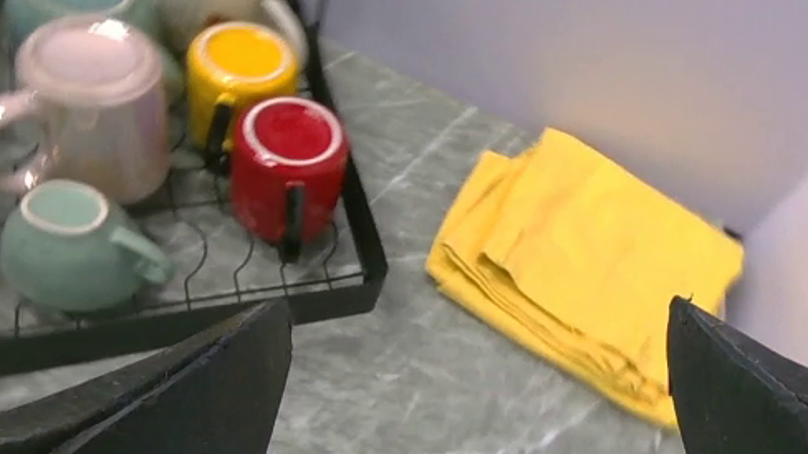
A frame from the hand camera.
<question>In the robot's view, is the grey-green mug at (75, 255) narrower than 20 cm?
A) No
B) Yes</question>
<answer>B</answer>
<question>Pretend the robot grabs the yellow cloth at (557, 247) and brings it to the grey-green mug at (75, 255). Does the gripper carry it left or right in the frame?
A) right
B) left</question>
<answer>B</answer>
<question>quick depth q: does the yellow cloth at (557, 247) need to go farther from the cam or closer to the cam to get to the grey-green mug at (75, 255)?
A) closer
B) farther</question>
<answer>A</answer>
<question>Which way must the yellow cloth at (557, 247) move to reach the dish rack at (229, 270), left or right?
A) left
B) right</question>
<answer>A</answer>
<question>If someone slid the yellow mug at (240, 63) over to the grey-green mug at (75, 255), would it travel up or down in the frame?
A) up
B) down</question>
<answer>B</answer>
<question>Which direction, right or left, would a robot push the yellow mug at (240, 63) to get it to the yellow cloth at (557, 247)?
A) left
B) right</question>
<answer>B</answer>
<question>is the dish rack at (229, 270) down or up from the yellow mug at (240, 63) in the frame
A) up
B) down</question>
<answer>B</answer>
